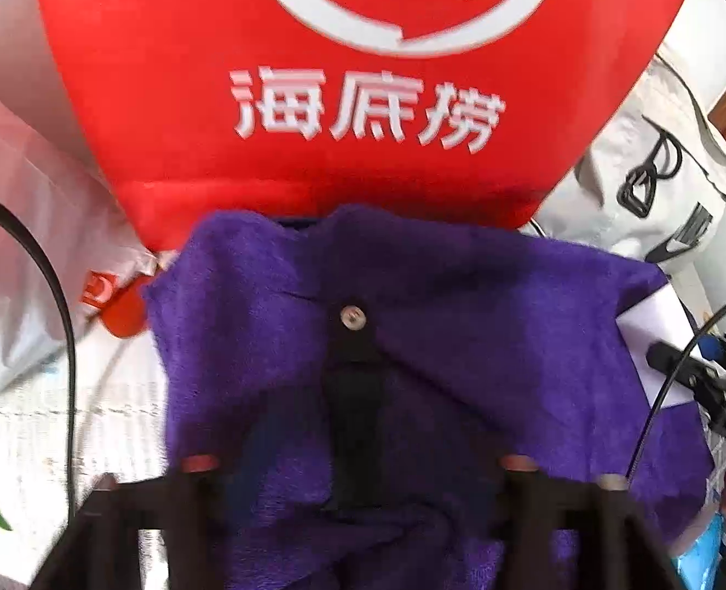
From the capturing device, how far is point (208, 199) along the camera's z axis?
13.1cm

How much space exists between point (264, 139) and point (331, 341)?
0.09 metres

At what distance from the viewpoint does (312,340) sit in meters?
0.14

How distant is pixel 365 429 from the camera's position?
5.27 inches

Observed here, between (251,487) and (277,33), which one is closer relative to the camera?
(277,33)

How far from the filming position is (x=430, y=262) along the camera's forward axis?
0.16 metres

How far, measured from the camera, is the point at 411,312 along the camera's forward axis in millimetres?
161

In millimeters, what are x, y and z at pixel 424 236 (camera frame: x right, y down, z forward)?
(28, -27, 154)

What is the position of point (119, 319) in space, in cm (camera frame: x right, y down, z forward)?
(-12.4, 1.1, 13.8)

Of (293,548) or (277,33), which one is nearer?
(277,33)

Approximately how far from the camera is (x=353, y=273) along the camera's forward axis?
15.3 cm

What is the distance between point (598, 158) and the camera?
15.9cm

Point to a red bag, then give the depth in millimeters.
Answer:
[310, 151], 117 millimeters

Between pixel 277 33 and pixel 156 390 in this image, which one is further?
pixel 156 390

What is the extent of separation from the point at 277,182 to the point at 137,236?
0.09 m

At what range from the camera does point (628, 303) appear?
0.20 m

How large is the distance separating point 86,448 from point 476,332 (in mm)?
206

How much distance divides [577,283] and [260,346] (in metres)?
0.20
